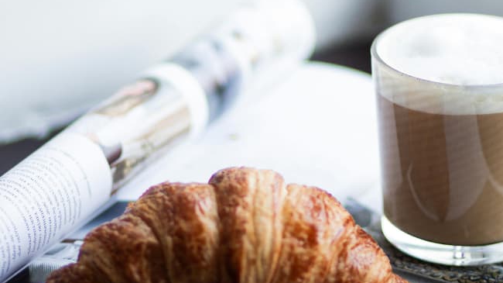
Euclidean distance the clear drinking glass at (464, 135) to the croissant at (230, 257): 11.7 centimeters
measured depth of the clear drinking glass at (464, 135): 58.1 centimeters
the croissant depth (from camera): 54.3 centimeters
